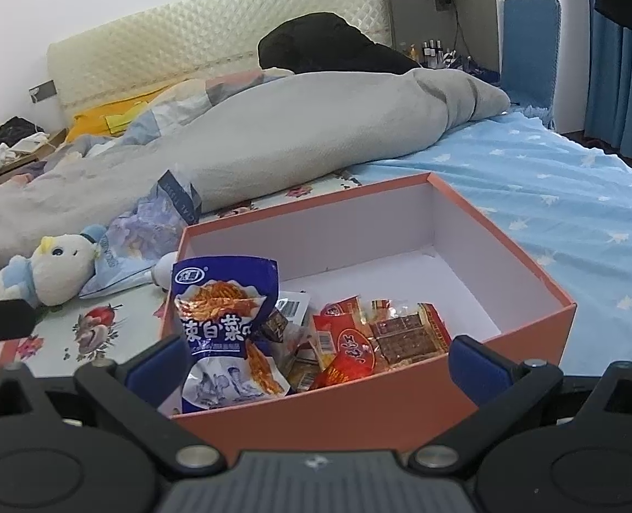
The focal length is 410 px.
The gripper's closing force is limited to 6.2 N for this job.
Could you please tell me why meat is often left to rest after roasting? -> Resting helps the meat hold on to its juices when it is carved.
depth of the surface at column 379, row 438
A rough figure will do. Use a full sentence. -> The picture puts the surface at column 379, row 438 at a depth of 29 cm.
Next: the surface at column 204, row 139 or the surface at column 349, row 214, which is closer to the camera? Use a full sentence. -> Of the two, the surface at column 204, row 139 and the surface at column 349, row 214, the one nearest the camera is the surface at column 349, row 214.
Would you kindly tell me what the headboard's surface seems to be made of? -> It seems to be made of padded, quilted upholstery.
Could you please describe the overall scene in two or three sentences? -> An open box holding several packaged snacks sits on a bed, with the dark jaws of a gripper in the foreground. Behind it are a rumpled grey blanket, a plush toy and a pale padded headboard. Some small bottles and blue fabric can be seen in the background.
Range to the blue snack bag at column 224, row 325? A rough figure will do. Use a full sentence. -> Measured from the camera, the blue snack bag at column 224, row 325 is 37 cm away.
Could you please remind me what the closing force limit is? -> 6.2 N
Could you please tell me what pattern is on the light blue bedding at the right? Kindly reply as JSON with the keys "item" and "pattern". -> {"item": "light blue bedding", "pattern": "white stars"}
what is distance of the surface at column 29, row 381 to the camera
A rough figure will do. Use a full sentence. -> Seen from the camera, the surface at column 29, row 381 lies at a depth of 7 cm.
